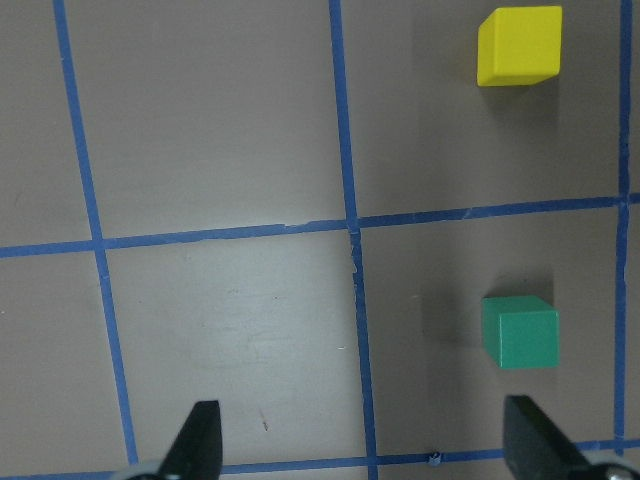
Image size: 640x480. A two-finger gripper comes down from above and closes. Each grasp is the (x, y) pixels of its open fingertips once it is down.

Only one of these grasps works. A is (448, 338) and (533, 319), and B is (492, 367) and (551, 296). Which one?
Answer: B

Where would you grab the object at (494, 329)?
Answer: [[468, 337], [561, 313]]

